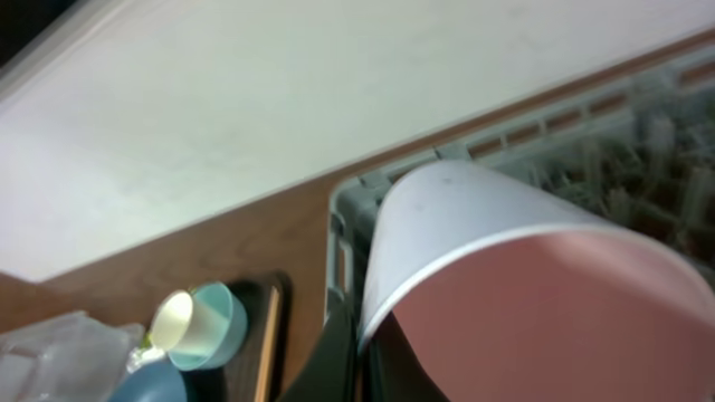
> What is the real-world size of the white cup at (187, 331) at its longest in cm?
Approximately 9.7 cm
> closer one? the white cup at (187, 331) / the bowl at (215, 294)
The white cup
